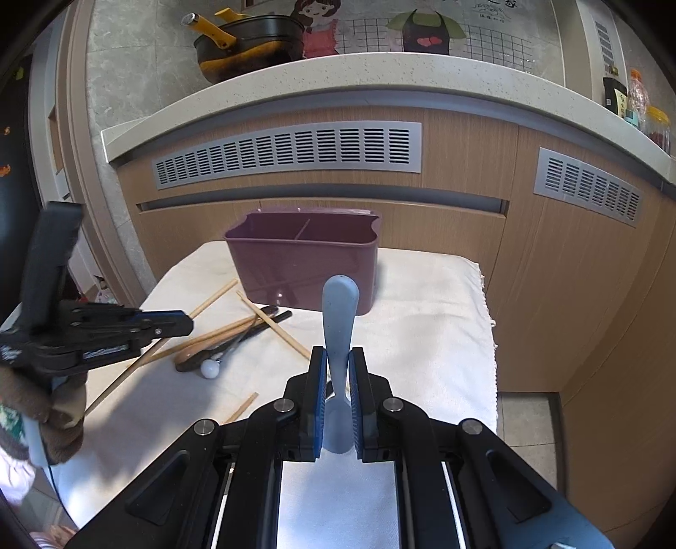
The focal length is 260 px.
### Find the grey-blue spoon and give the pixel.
x=340, y=313

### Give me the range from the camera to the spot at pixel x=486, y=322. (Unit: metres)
0.290

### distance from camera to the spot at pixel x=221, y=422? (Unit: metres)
0.216

